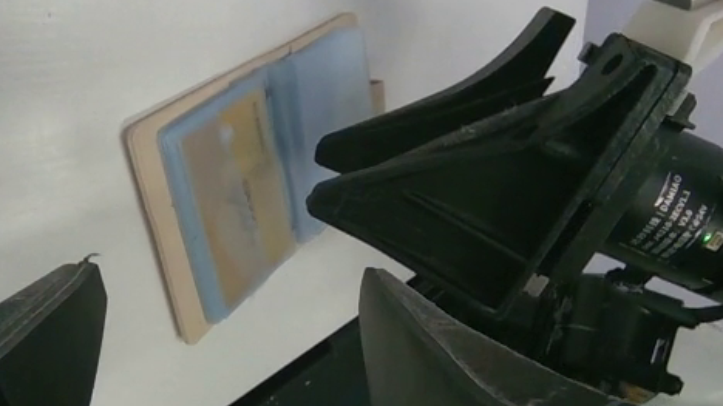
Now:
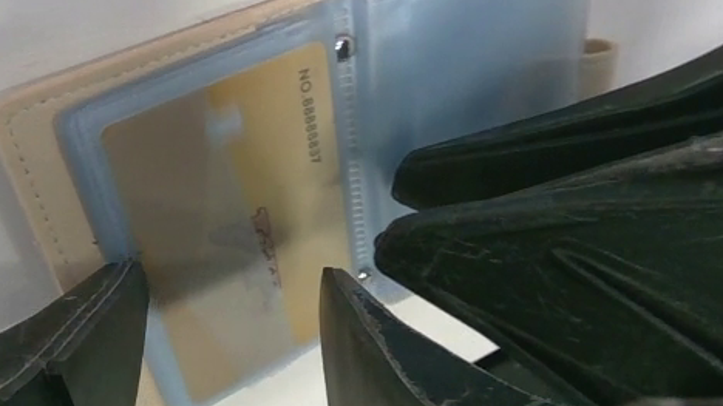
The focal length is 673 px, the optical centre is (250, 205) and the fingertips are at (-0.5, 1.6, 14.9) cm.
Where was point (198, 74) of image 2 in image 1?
[212, 105]
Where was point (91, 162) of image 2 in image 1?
[173, 158]
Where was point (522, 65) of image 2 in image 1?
[345, 94]
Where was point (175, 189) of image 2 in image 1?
[204, 171]
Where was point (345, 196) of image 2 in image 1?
[279, 171]
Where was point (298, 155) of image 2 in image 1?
[257, 149]
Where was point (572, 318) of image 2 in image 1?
[415, 229]
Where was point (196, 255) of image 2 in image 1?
[220, 210]
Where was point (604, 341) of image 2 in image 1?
[434, 241]
